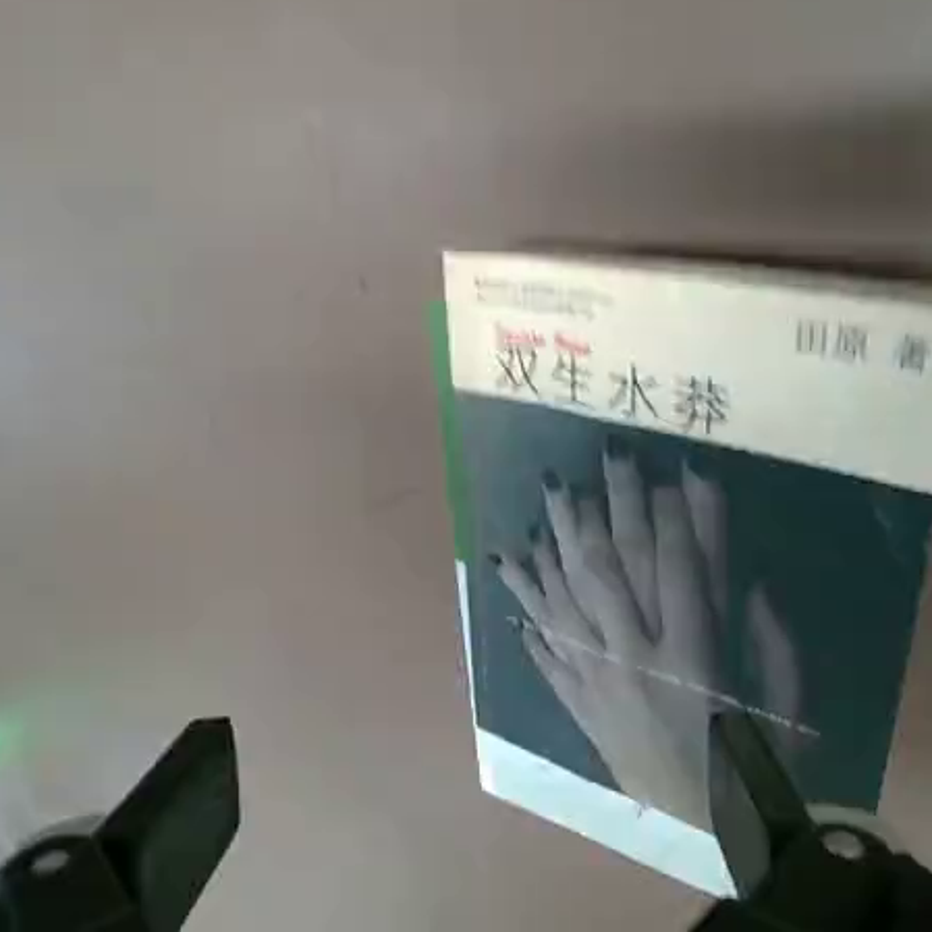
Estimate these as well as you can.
lateral/vertical alignment correction for the book @ <706, 557>
I need it in mm.

Right by 68 mm; up by 3 mm.

How far from the camera would you say the book @ <706, 557> is in mm?

About 263 mm.

